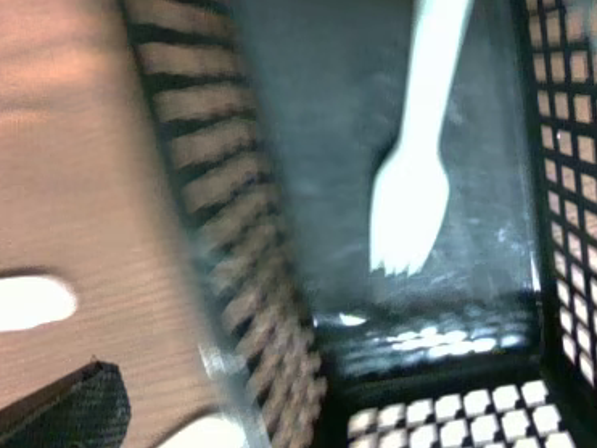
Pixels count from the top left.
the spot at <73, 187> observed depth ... 9.7 in
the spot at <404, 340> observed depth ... 9.3 in
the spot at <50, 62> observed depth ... 9.1 in
